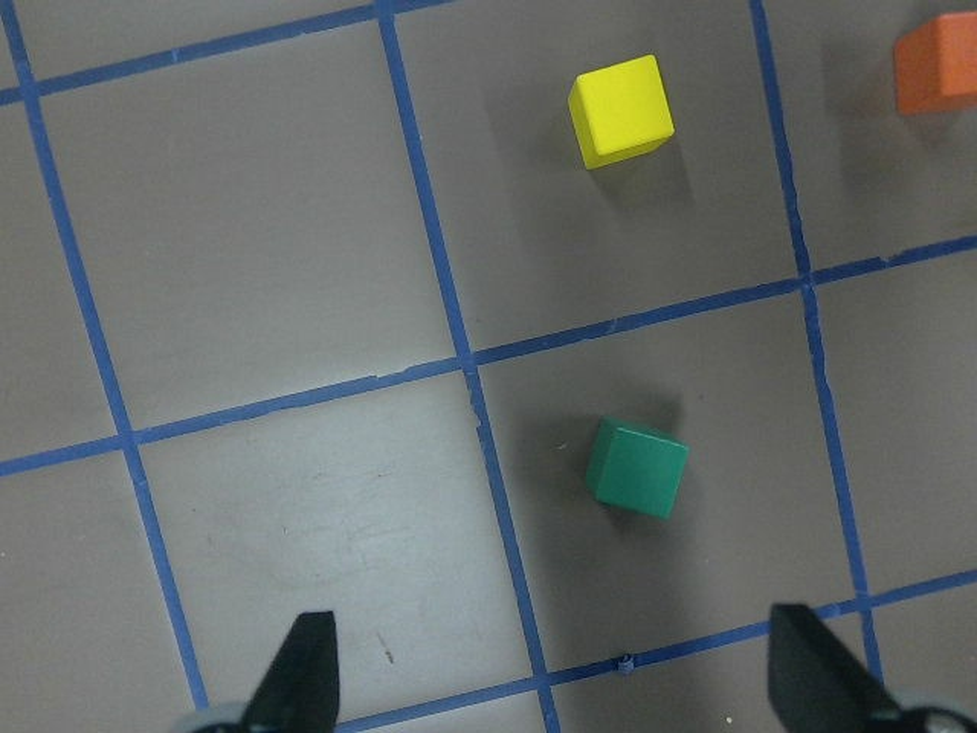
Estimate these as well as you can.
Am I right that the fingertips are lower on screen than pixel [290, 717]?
No.
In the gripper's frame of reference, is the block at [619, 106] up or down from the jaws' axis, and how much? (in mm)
185 mm up.
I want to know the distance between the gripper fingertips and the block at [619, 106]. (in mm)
About 351 mm.
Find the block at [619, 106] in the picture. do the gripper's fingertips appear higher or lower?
Lower.
